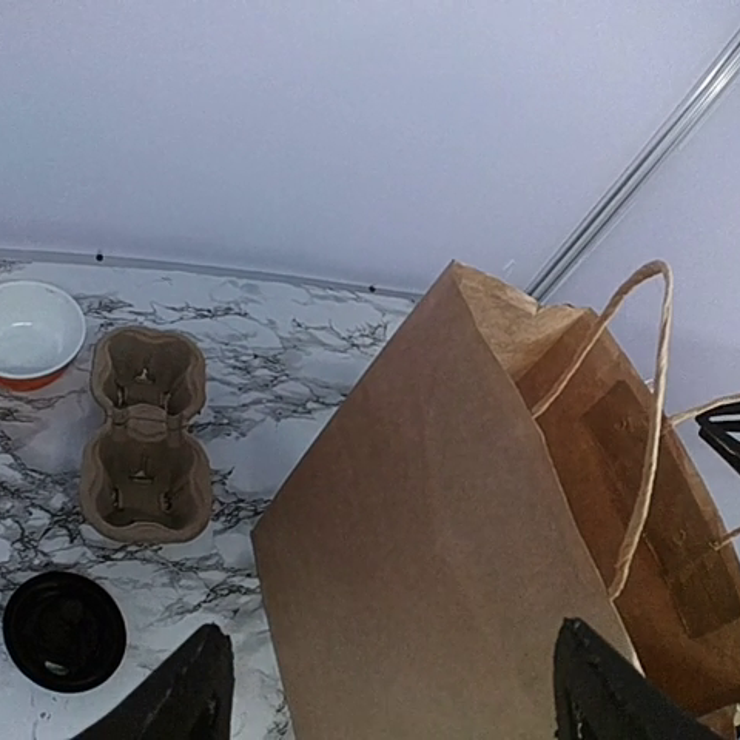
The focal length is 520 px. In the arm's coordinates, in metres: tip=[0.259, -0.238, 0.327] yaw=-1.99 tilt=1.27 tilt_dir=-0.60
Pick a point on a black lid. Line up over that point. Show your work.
Black lid: pixel (63, 625)
Where the gripper would land: (171, 734)
Error right in the picture ≈ -0.093 m
Error up in the picture ≈ 0.058 m
Picture right, in the arm's axes = (cos(yaw), sin(yaw)) = (cos(-1.99), sin(-1.99)) = (-0.407, -0.913)
Picture up, in the arm's axes = (-sin(yaw), cos(yaw)) = (0.913, -0.407)
Move = error right × picture right + error up × picture up = -0.093 × (-0.407, -0.913) + 0.058 × (0.913, -0.407) = (0.091, 0.061) m
Target = tip + move = (0.259, -0.238) + (0.091, 0.061) = (0.350, -0.177) m
Length of the move = √(0.091² + 0.061²) = 0.110 m
Lined up already (within 0.02 m)? 0.110 ≥ 0.02, so no
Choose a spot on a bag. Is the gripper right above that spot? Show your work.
Bag: pixel (444, 524)
Where the gripper would land: (171, 734)
Error right in the picture ≈ 0.070 m
Error up in the picture ≈ 0.085 m
Picture right, in the arm's axes = (cos(yaw), sin(yaw)) = (cos(-1.99), sin(-1.99)) = (-0.407, -0.913)
Picture up, in the arm's axes = (-sin(yaw), cos(yaw)) = (0.913, -0.407)
Move = error right × picture right + error up × picture up = 0.070 × (-0.407, -0.913) + 0.085 × (0.913, -0.407) = (0.049, -0.099) m
Target = tip + move = (0.259, -0.238) + (0.049, -0.099) = (0.308, -0.337) m
Length of the move = √(0.049² + (-0.099)²) = 0.110 m
Lined up (within 0.02 m)? 0.110 ≥ 0.02, so no
